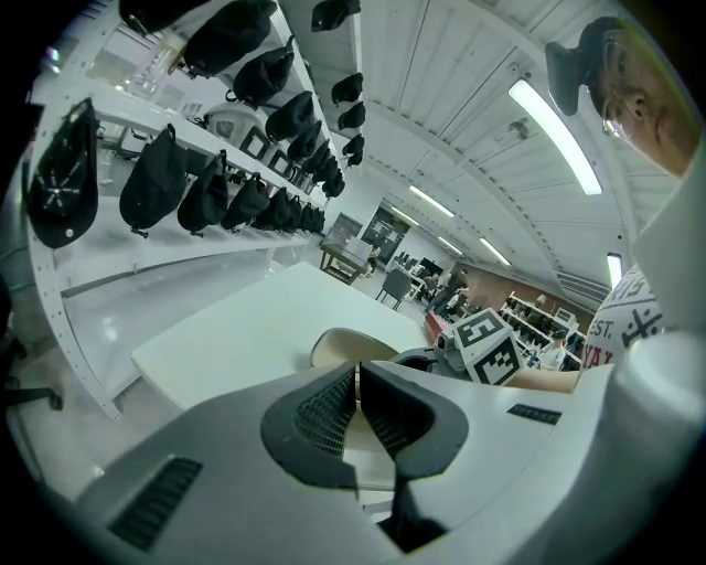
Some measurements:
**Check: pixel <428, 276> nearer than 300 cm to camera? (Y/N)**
N.

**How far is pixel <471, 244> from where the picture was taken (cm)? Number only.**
383.8

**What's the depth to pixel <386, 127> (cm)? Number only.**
222.1

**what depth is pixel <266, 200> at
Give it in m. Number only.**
0.617

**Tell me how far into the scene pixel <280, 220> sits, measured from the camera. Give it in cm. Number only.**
81.9

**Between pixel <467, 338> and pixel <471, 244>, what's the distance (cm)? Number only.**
483.6

